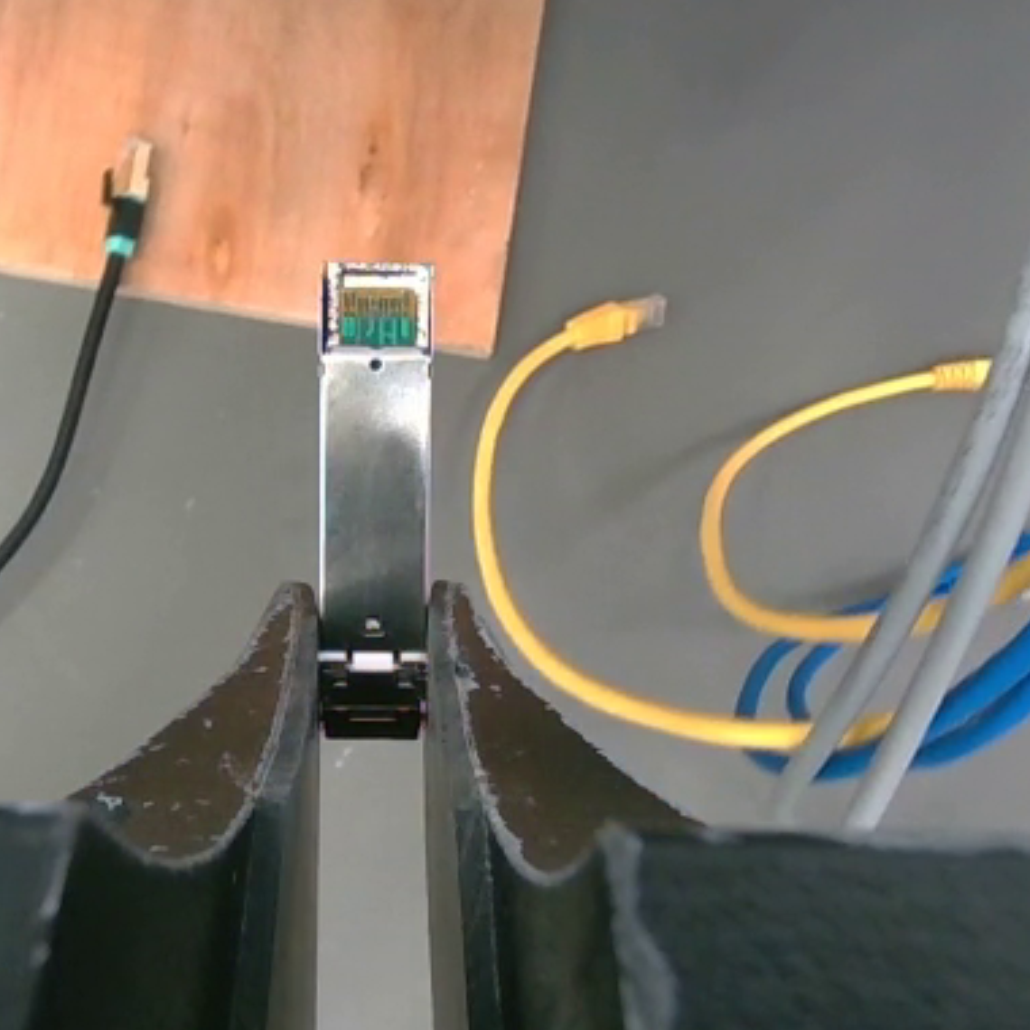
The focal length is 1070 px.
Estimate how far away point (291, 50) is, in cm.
41.2
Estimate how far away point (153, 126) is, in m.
0.402
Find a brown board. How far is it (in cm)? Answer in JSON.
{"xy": [248, 47], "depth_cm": 41.0}
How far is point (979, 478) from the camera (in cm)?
17.2
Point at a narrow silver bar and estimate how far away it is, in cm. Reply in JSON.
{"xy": [375, 454], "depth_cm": 12.3}
